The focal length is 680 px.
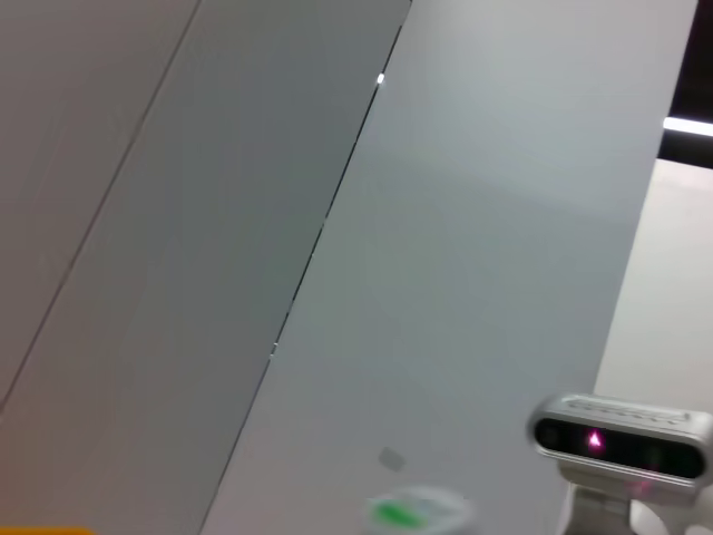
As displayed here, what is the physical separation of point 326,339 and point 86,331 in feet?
1.286

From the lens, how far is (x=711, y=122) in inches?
102.31

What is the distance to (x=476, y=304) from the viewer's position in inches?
34.85

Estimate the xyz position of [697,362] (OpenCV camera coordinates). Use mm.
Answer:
(1231, 326, 2421)

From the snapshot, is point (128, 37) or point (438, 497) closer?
point (128, 37)

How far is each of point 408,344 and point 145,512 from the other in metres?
0.370

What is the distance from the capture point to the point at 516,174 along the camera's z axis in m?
0.927

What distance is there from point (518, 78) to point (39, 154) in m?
0.694

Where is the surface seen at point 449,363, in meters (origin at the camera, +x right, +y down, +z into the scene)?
(0.129, 0.119, 0.869)

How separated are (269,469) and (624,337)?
1950 mm

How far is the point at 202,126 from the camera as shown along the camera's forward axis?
0.640m

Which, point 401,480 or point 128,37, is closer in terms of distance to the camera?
point 128,37

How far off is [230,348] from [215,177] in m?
0.223

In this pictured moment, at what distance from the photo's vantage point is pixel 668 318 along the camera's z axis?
2467 millimetres

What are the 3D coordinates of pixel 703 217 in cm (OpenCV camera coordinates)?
(133.0, -19.8, 257.4)

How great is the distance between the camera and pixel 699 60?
2.590 meters

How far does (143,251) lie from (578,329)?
53.7 cm

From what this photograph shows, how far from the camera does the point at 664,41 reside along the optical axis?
3.094 ft

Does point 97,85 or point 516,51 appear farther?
point 516,51

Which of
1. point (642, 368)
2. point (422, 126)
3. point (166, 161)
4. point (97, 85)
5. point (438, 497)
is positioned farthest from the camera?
point (642, 368)

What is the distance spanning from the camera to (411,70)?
3.302 ft

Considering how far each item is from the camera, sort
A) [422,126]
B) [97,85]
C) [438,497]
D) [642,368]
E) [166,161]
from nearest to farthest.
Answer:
[97,85] → [166,161] → [438,497] → [422,126] → [642,368]

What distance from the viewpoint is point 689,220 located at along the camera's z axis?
2578mm
